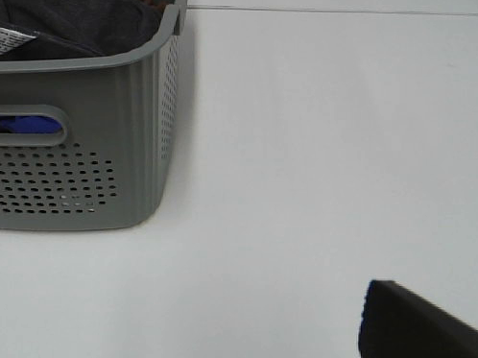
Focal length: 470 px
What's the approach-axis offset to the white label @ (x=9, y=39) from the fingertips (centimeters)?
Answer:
Around 34.8 cm forward.
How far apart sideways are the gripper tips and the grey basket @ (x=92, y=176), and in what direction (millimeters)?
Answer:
Probably 61 mm left.
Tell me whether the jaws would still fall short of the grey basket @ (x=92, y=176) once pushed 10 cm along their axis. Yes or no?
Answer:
yes
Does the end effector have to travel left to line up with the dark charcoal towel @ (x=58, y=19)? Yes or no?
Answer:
yes
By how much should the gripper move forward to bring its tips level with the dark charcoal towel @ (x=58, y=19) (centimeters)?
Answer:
40.6 cm or so.
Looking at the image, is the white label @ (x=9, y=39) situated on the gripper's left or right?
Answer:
I'm going with left.
